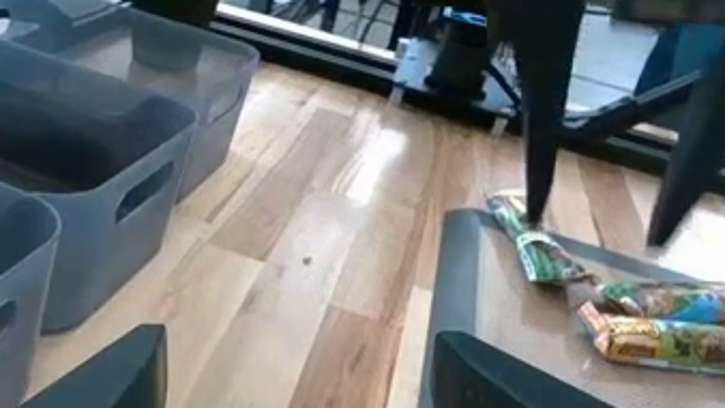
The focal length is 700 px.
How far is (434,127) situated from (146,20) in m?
0.297

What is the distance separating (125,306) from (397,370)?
144 millimetres

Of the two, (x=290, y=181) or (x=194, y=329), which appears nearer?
(x=194, y=329)

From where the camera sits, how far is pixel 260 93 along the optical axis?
0.664 m

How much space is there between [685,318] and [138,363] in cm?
44.8

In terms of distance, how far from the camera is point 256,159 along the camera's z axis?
532 millimetres

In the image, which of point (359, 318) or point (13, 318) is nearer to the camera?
point (13, 318)

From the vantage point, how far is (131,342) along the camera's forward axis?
0.091 m

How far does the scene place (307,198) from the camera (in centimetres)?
50.0

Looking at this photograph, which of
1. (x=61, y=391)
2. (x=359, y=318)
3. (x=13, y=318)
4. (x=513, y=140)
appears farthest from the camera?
(x=513, y=140)

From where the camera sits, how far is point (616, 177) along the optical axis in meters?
0.702

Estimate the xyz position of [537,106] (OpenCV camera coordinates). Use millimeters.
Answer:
(56, -32, 242)

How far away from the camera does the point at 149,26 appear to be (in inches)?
20.66

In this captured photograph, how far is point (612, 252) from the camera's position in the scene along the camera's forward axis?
1.814 ft

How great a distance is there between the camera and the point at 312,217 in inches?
18.71

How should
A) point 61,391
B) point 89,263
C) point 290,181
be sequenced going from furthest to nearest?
point 290,181 > point 89,263 > point 61,391

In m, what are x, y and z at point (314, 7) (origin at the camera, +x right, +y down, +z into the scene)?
(-0.129, -0.493, 1.782)

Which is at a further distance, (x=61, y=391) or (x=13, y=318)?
(x=13, y=318)

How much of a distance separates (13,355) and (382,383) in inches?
6.96

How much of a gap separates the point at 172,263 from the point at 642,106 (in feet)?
1.706

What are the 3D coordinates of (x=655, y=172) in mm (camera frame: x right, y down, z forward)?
(278, -28, 726)

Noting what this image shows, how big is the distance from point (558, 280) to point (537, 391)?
399 mm

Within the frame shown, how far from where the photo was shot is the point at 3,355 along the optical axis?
0.771 ft
